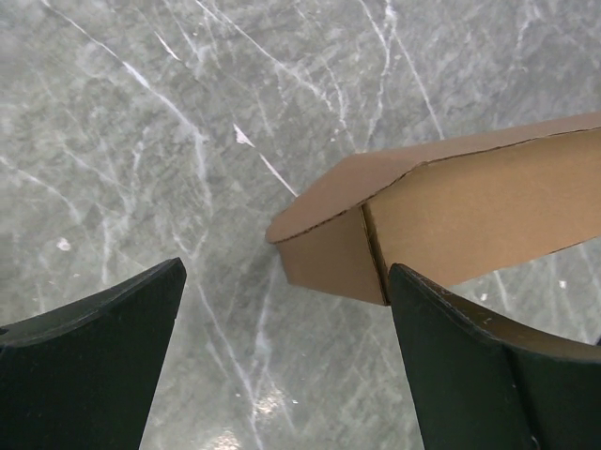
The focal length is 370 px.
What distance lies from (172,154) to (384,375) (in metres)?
0.282

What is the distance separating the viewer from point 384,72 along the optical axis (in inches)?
15.69

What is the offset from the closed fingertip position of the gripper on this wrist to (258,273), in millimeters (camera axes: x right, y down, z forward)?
(-30, 23, 180)

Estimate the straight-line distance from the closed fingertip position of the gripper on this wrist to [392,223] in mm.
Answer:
53

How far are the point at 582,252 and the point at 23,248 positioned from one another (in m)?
0.566

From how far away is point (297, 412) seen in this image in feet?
1.042

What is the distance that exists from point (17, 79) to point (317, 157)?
0.882ft

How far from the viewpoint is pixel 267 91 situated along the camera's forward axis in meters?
0.361

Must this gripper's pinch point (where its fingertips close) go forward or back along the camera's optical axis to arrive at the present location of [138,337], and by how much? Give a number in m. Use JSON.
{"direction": "back", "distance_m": 0.039}

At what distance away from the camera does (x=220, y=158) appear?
339 millimetres

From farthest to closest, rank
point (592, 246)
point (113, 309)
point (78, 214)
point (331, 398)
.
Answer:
point (592, 246), point (331, 398), point (78, 214), point (113, 309)

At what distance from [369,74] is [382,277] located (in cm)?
29.6

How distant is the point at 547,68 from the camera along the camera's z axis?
46.0 cm

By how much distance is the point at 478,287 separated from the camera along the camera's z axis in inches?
15.03

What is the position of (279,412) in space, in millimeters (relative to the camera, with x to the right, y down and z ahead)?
(-17, 160, 314)

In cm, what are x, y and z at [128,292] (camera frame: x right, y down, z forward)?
(-4.9, 1.9, 10.6)

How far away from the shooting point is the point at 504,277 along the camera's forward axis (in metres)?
0.392

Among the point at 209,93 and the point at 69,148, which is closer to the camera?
the point at 69,148

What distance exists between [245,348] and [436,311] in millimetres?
247

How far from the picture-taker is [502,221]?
17.8cm

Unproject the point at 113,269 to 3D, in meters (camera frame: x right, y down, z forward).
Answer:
(-0.154, 0.035, 0.301)

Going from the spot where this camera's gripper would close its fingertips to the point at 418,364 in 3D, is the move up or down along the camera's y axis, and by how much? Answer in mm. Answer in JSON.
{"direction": "down", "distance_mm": 25}

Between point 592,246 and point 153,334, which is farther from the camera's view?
point 592,246

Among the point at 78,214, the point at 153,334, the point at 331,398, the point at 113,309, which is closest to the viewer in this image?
the point at 113,309

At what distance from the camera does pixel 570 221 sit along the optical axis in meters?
0.188

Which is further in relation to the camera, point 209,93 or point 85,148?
point 209,93

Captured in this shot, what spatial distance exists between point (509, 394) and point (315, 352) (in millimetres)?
280
